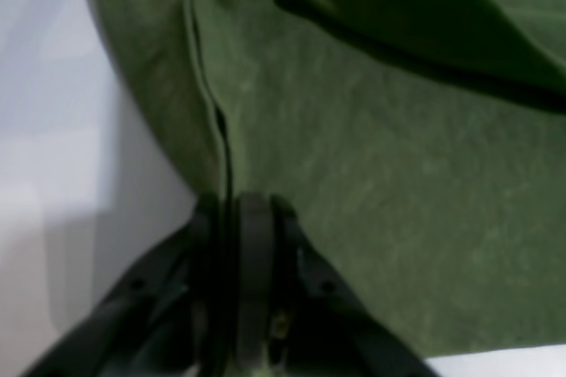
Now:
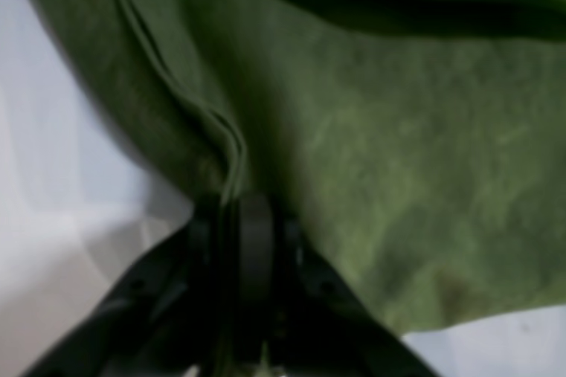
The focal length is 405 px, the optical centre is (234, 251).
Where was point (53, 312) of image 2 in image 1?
out of view
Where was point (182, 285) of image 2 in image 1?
on the gripper
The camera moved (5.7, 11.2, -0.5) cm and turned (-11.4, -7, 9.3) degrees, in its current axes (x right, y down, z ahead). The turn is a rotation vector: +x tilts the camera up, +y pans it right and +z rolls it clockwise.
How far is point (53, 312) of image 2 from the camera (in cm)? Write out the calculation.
In image 1: out of view, so can't triangulate
Depth: about 11.9 cm
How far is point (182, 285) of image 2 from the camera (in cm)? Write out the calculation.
In image 1: it moves with the camera, so can't triangulate
Depth: about 8.7 cm
